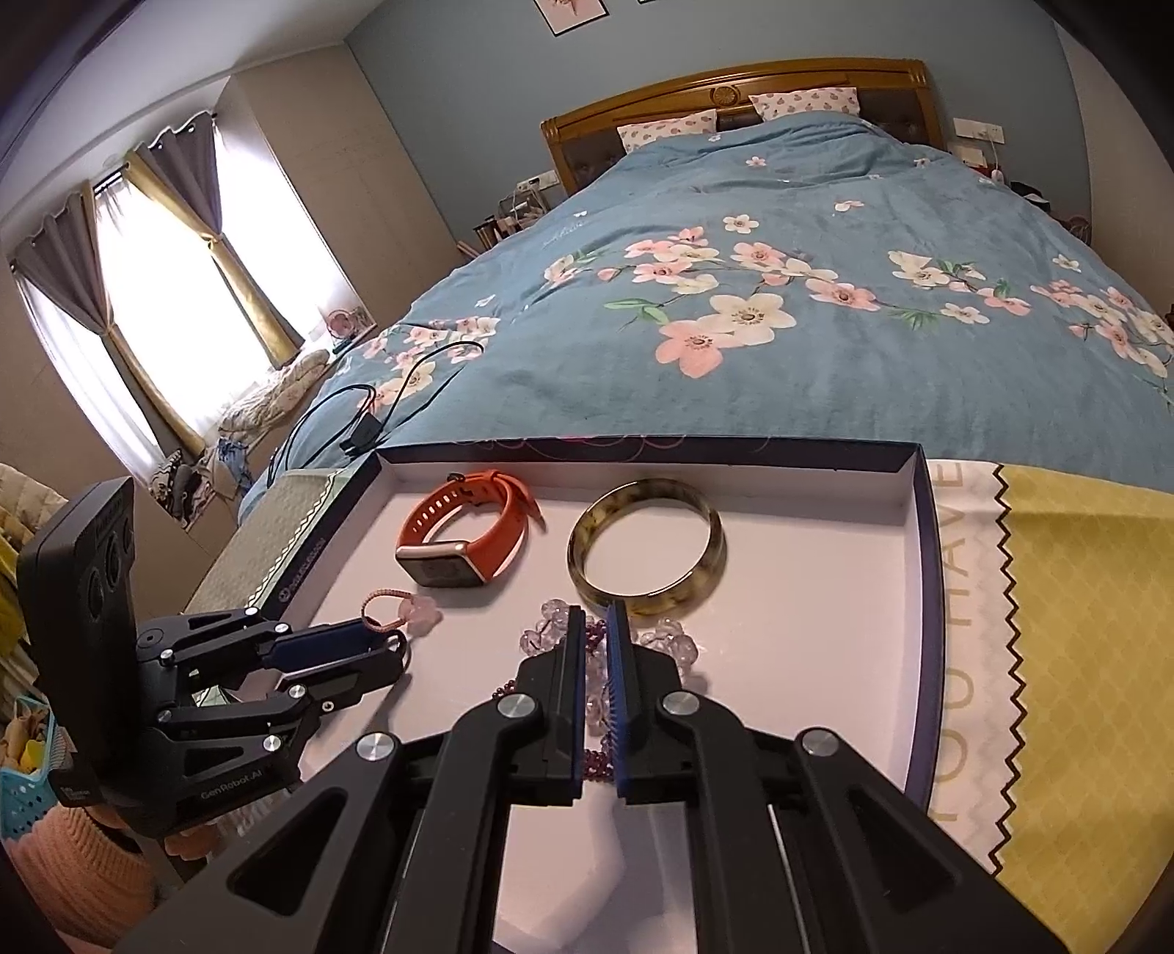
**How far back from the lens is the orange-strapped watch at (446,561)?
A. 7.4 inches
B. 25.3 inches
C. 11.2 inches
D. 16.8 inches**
A

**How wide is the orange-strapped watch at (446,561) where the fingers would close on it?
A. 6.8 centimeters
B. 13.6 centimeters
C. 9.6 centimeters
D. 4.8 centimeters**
A

